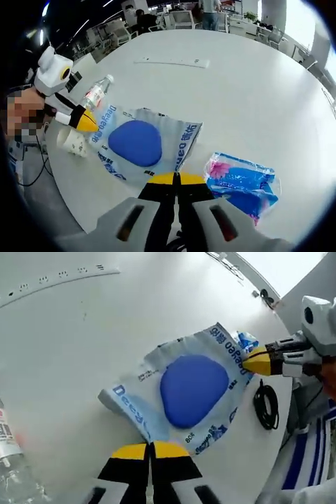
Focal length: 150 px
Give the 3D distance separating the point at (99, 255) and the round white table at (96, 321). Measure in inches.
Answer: 9.8 inches
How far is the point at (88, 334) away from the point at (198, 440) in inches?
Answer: 7.2 inches
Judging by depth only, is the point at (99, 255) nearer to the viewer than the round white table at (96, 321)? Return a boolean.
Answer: False
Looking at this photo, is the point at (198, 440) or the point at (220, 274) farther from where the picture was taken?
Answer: The point at (220, 274)
